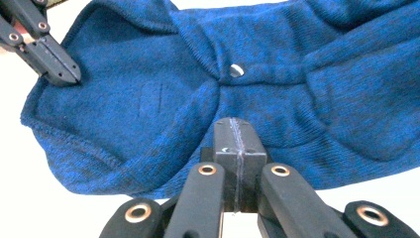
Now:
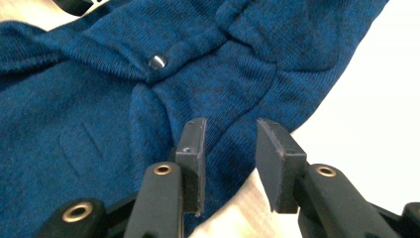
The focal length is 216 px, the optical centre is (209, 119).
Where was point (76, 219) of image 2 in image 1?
on the gripper
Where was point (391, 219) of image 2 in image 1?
on the gripper
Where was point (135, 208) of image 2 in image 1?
on the gripper
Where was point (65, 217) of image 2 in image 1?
on the gripper
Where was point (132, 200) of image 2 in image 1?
on the gripper
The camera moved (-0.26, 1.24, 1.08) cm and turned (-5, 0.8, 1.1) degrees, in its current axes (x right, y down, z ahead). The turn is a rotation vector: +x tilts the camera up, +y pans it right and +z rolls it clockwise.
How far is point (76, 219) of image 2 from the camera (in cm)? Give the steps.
Same point in image 1: it moves with the camera, so can't triangulate
Depth ≈ 5.1 cm
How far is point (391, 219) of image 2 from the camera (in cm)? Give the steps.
Same point in image 1: it moves with the camera, so can't triangulate
Depth ≈ 5.9 cm
